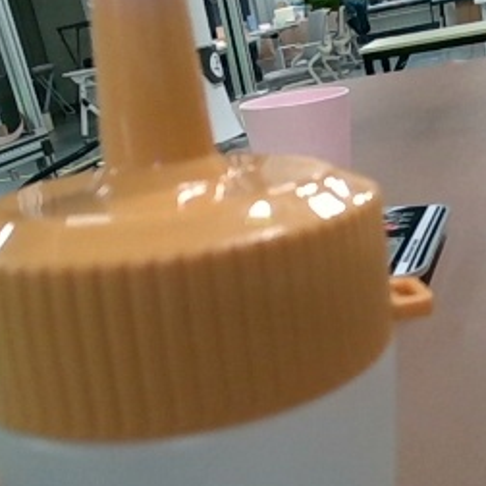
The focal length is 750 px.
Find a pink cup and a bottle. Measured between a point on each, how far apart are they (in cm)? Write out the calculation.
Pink cup: at (297, 122), depth ≈ 48.3 cm
Bottle: at (174, 315), depth ≈ 8.2 cm
Difference in the image plane ≈ 9.3 cm
Depth difference = 48.3 - 8.2 = 40.1 cm
Total distance = √(difference in the image plane² + depth difference²) = √(9.3² + 40.1²) = 41.2 cm
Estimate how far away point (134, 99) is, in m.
0.095
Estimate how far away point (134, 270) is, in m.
0.081
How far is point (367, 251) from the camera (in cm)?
9.4
